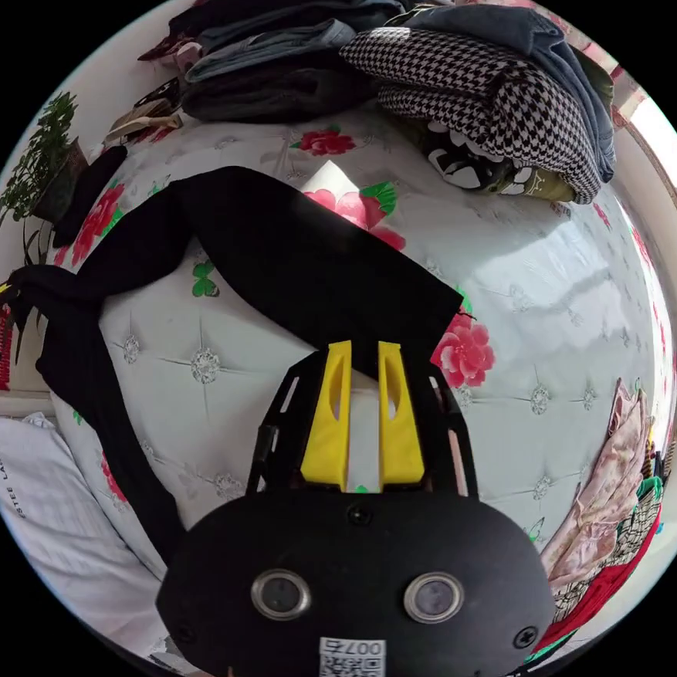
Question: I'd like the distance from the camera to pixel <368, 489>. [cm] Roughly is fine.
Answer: Somewhere near 17 cm.

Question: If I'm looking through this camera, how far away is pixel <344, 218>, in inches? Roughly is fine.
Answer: Estimated at 8 in.

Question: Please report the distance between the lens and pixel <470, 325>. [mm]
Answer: Its depth is about 190 mm.

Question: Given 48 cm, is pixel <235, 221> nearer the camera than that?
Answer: yes

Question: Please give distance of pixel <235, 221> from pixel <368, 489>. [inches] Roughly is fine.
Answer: 12 in or so.

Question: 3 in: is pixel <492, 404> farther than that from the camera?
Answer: yes

